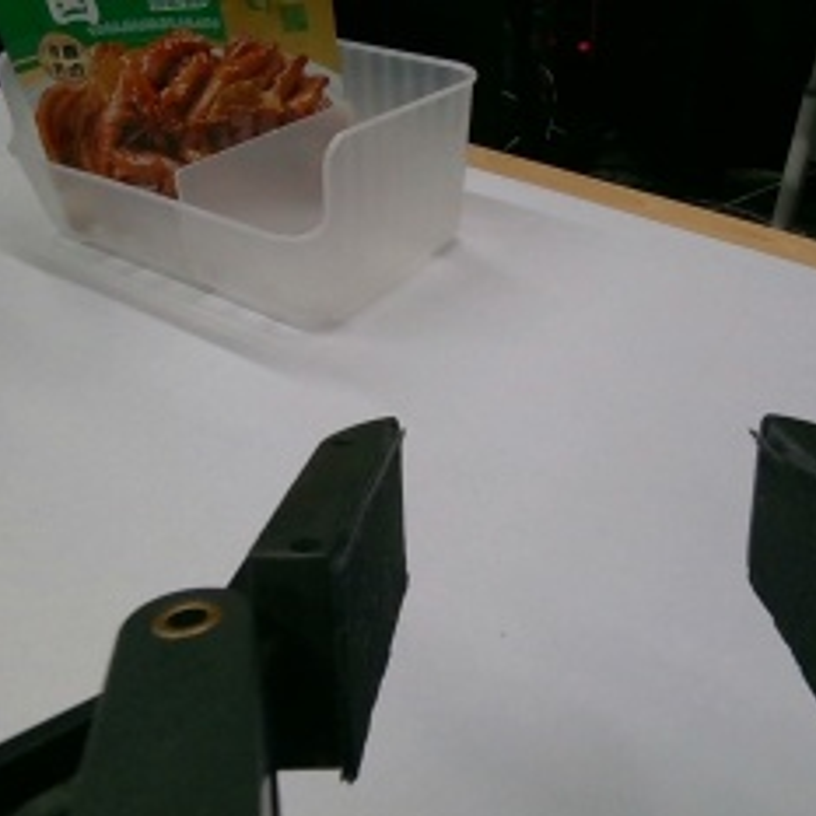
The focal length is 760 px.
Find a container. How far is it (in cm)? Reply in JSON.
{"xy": [348, 166], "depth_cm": 32.1}
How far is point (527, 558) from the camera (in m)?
0.265
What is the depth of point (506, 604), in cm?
25.0
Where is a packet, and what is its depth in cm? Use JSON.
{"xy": [162, 78], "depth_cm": 37.9}
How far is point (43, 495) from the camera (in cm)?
28.3
